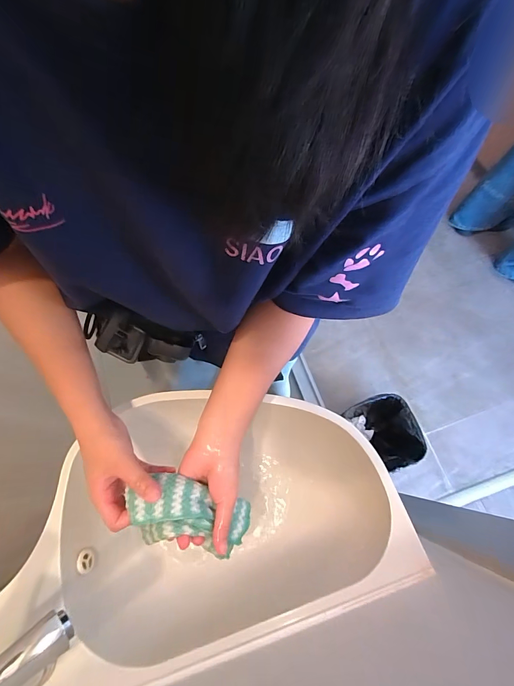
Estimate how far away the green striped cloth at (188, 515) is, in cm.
36.4
